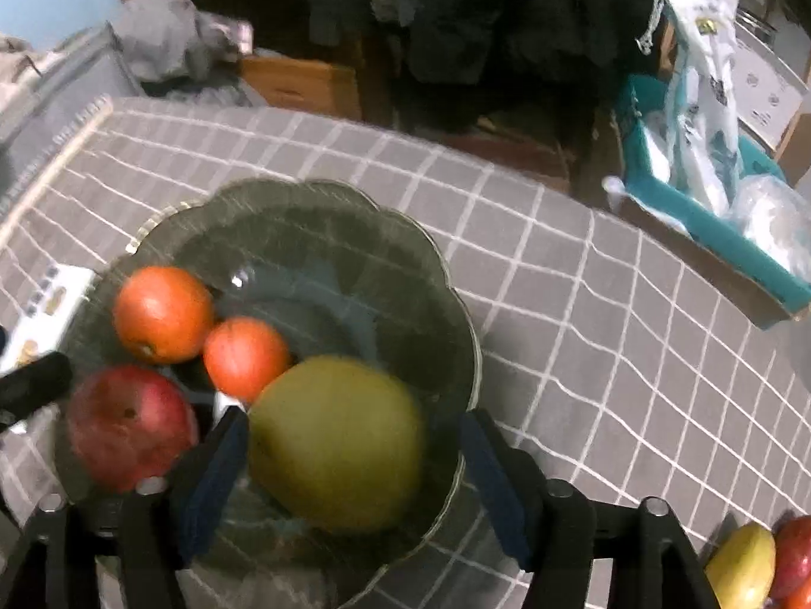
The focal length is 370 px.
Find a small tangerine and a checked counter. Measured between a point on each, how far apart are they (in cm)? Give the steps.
Small tangerine: at (247, 357), depth ≈ 17.9 cm
Checked counter: at (609, 323), depth ≈ 17.5 cm
Gap across the image ≈ 20.1 cm
Depth gap = 17.9 − 17.5 = 0.4 cm
Distance = √(gap across the image² + depth gap²) = √(20.1² + 0.4²) = 20.1 cm
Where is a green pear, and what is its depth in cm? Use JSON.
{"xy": [338, 442], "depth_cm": 11.6}
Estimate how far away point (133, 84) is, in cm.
38.5
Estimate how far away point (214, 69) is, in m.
0.642
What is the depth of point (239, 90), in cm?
70.3
